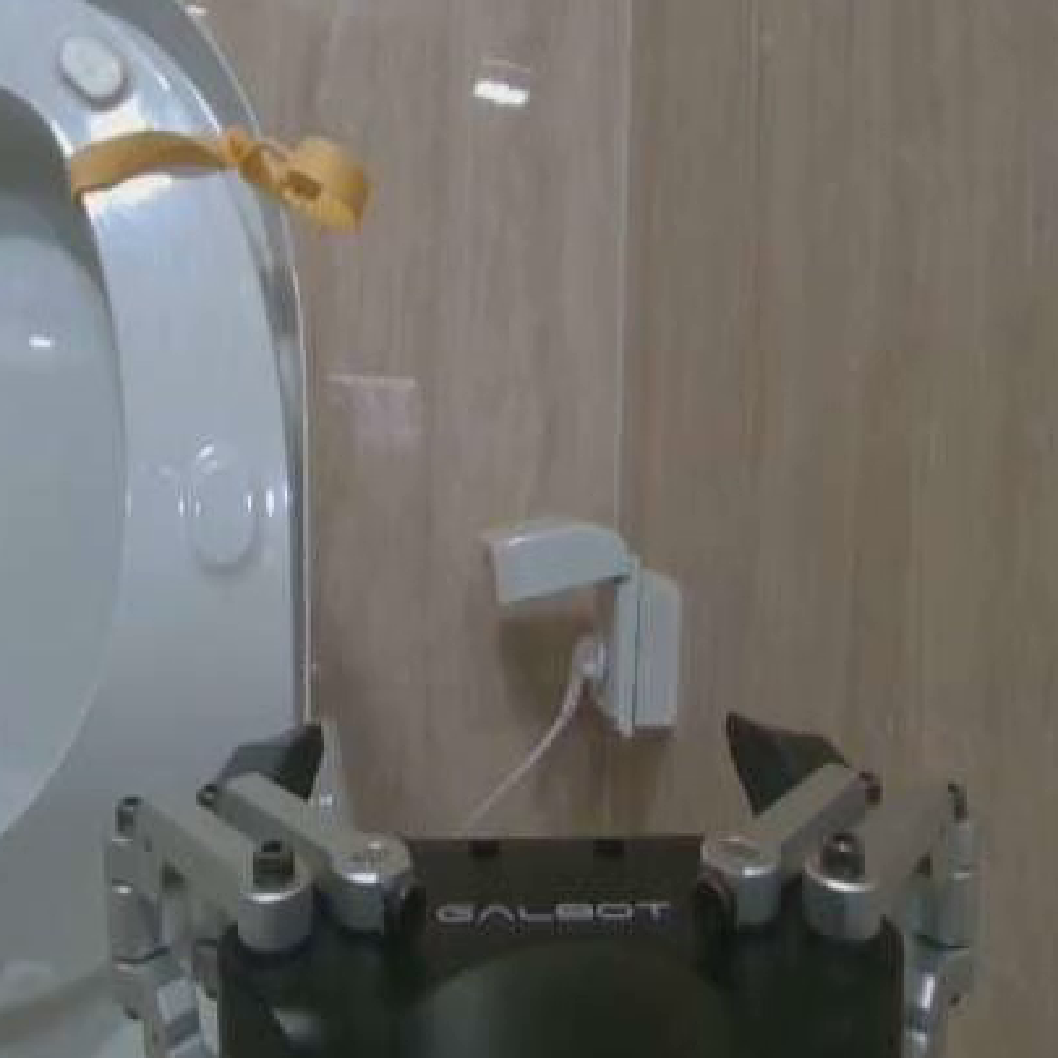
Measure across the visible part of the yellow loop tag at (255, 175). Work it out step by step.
True span ≈ 15.0 cm
Edges: (75, 152), (365, 189)
Apparent span = √((365 - 75)² + (189 - 152)²) = 292 px
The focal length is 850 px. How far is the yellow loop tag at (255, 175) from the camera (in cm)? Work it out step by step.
Distance = focal length · true span / apparent span = 850 · 15.0 / 292 = 43.7 cm
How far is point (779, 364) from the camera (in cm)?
57.3
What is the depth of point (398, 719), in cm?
72.8
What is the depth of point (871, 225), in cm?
47.7
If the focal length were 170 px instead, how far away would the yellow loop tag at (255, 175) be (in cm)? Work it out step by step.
Distance = focal length · true span / apparent span = 170 · 15.0 / 292 = 8.7 cm
